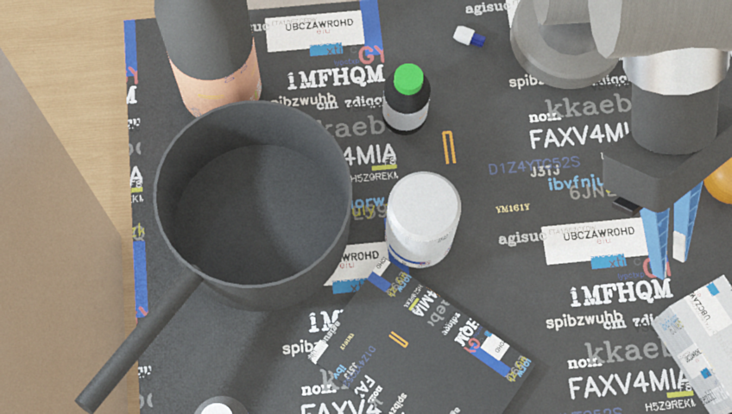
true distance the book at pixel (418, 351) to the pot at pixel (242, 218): 0.24 m
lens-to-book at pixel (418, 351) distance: 1.23 m
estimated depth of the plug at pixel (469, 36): 1.34 m
